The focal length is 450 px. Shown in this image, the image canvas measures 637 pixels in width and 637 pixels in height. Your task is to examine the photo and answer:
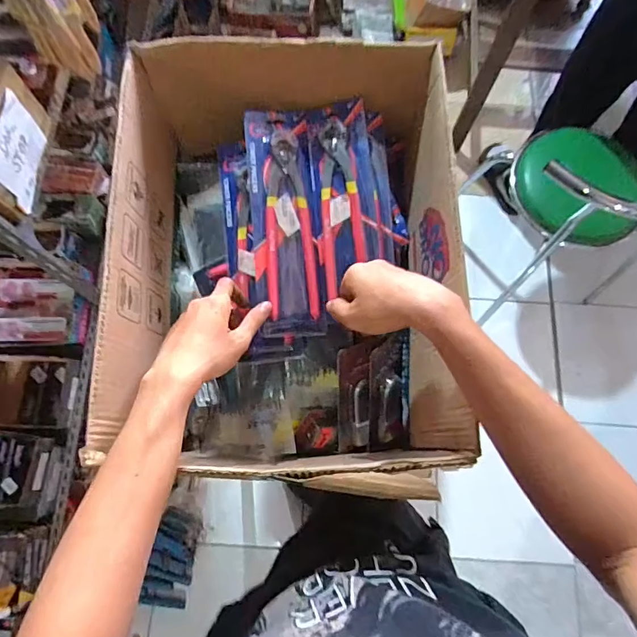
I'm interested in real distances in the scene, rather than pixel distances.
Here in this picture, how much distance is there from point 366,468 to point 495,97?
2.203 meters

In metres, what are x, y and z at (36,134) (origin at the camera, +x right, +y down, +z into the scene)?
(-0.451, -0.294, 0.711)

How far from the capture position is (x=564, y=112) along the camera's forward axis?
4.200ft

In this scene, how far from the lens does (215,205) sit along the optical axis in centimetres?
55.3

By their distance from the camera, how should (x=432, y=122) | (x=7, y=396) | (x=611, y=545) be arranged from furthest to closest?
(x=7, y=396) > (x=432, y=122) > (x=611, y=545)

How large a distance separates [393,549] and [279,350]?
0.814 ft

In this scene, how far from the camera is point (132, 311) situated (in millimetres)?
454

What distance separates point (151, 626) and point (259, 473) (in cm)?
123.6

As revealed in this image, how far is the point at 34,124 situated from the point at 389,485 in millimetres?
755

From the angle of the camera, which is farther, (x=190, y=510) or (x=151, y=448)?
(x=190, y=510)

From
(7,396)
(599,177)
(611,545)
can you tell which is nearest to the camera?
(611,545)

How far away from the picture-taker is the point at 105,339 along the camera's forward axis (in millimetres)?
400

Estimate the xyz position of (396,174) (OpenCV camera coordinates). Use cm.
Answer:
(11.5, -21.1, 65.4)

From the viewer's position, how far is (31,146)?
2.303 ft

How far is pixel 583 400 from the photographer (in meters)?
1.461

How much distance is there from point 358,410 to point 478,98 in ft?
4.122

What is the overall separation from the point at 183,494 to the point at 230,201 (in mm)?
1033

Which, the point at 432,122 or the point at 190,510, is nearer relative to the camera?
the point at 432,122

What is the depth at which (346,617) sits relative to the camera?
0.343 m

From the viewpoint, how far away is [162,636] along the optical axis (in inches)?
49.50

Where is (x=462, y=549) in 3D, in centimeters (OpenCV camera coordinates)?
(45.9, 73.7, 141.8)

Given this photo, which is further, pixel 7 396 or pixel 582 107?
pixel 582 107

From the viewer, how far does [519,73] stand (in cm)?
191.7
